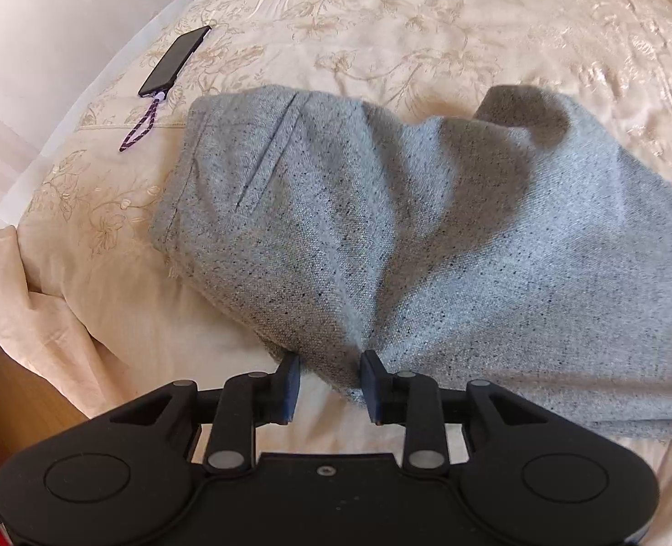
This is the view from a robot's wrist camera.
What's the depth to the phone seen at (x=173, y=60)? I'd estimate 401 millimeters.
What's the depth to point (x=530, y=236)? I'd estimate 147 millimeters.
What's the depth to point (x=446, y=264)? I'd estimate 156 millimeters.
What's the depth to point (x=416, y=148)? I'd estimate 174 millimeters.
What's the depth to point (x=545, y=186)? I'd estimate 143 millimeters.
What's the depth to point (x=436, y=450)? I'd estimate 61 millimeters.
